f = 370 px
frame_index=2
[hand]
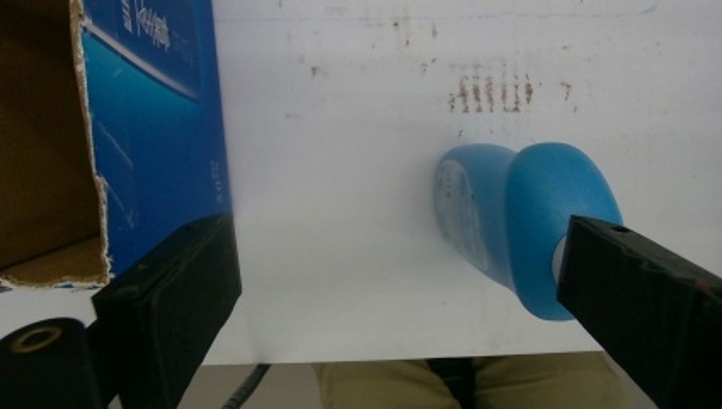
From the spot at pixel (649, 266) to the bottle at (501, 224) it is 4.2 inches.
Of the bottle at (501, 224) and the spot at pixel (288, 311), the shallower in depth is the bottle at (501, 224).
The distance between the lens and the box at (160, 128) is 7.9 inches.
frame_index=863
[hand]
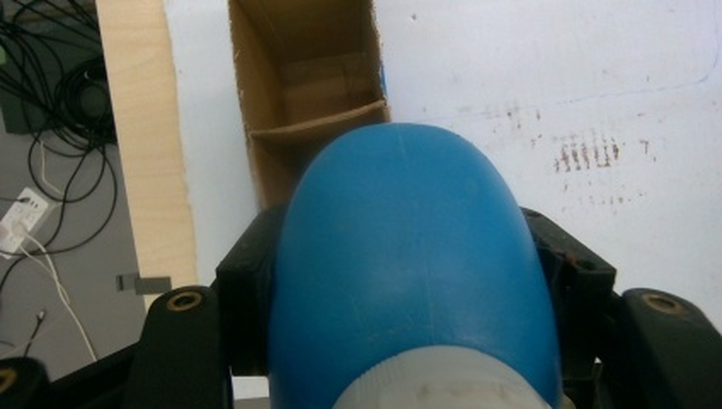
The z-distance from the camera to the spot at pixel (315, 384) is 2.5 inches.
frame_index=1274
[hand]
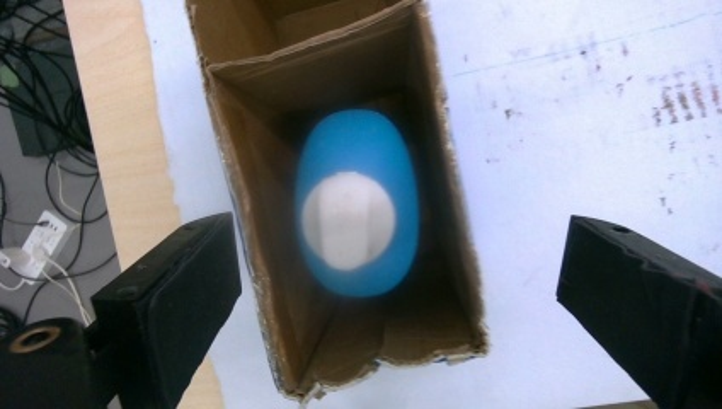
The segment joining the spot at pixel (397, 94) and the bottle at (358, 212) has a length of 8.0 inches.
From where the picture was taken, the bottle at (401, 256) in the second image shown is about 2.7 inches away.
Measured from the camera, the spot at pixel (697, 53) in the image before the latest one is 15.7 inches away.
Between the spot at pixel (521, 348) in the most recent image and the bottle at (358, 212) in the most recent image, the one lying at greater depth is the spot at pixel (521, 348) in the most recent image.
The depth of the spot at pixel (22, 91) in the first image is 8.8 inches.
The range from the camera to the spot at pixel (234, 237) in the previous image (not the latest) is 16.9 inches.
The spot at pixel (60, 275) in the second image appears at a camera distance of 44.6 inches.
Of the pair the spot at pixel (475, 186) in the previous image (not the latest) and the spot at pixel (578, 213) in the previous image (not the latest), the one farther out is the spot at pixel (578, 213) in the previous image (not the latest).
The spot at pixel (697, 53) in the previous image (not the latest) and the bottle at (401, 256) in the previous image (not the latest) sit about 20.4 inches from each other.
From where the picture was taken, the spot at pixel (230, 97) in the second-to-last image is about 16.5 inches away.
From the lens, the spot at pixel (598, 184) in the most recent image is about 11.9 inches away.
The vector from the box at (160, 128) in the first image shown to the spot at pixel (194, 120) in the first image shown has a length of 1.9 inches.
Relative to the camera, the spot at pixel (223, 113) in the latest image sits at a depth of 6.5 inches.
